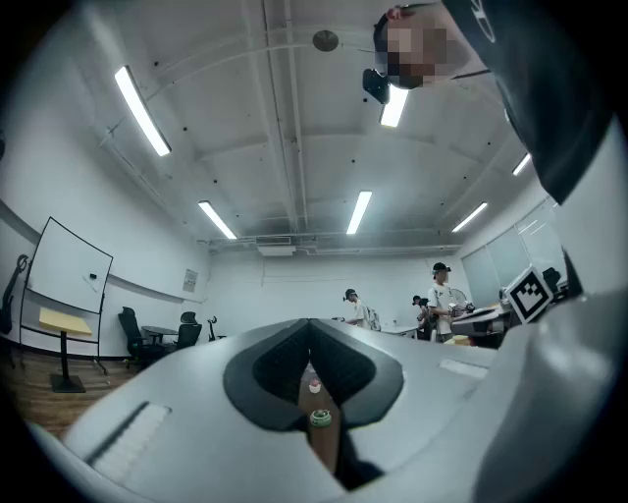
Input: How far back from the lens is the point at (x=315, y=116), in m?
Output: The depth is 1.667 meters.
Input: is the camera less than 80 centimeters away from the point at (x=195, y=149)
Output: no
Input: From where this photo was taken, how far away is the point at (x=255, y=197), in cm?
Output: It's about 295.5 centimeters away.
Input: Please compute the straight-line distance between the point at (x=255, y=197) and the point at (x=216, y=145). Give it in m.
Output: That's roughly 1.303 meters.
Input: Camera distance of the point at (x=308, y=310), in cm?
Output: 359.0 centimeters or so.
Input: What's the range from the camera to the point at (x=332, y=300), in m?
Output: Roughly 3.689 meters.
